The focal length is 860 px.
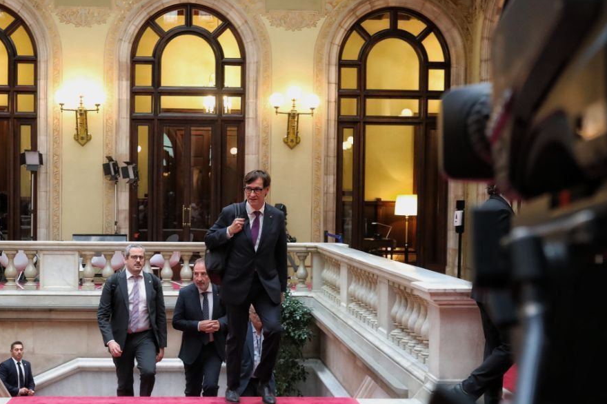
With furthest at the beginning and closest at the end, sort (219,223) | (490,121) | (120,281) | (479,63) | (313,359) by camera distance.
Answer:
(479,63)
(313,359)
(120,281)
(219,223)
(490,121)

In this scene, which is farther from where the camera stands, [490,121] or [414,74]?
[414,74]

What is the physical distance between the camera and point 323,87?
53.2ft

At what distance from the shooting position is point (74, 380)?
1159 cm

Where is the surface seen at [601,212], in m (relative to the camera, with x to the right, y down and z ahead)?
(0.28, 0.01, 0.80)

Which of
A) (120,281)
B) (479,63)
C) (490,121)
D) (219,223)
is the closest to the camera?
(490,121)

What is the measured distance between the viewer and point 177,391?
461 inches

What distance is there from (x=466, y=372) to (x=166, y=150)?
36.4 ft

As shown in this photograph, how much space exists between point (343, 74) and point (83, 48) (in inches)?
191

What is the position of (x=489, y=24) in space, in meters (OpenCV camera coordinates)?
(3.31, -3.16, 15.46)

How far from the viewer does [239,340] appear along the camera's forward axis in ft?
20.4

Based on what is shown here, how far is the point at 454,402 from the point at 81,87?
15721 millimetres

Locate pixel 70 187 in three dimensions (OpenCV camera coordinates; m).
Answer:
(-4.32, -0.27, 15.84)

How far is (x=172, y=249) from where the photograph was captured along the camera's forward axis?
12518mm

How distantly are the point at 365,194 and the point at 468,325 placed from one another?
1054 centimetres

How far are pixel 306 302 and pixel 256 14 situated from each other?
6.73 m

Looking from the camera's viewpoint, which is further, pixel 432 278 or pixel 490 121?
pixel 432 278

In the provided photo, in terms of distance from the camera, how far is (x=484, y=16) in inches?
615

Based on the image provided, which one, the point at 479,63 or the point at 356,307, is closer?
the point at 356,307

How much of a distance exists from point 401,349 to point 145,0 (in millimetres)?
10934

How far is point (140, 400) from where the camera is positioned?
6.11 m

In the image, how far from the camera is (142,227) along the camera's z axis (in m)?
16.1

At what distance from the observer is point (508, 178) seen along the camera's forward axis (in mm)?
1053
